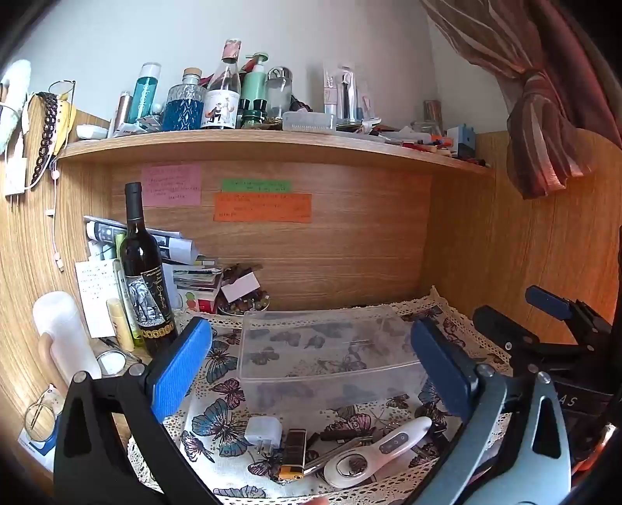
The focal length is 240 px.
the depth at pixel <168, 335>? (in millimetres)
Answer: About 324 millimetres.
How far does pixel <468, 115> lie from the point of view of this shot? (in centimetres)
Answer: About 42.6 centimetres.
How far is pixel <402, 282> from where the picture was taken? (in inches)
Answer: About 24.0 inches.
